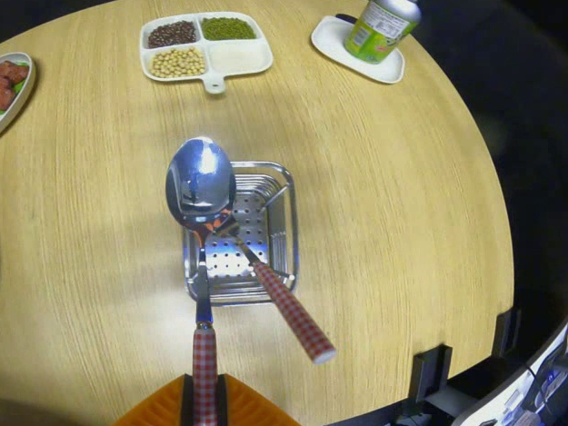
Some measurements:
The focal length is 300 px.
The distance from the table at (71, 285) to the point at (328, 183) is 29.8 cm.
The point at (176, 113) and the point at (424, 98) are 35.5 cm apart.
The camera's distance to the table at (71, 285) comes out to 23.9 cm.
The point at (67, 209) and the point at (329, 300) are 29.7 cm apart.
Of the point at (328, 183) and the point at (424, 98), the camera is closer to the point at (328, 183).
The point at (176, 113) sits 29.8 cm from the camera.
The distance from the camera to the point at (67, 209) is 25.4 cm.
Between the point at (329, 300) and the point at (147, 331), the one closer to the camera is the point at (147, 331).
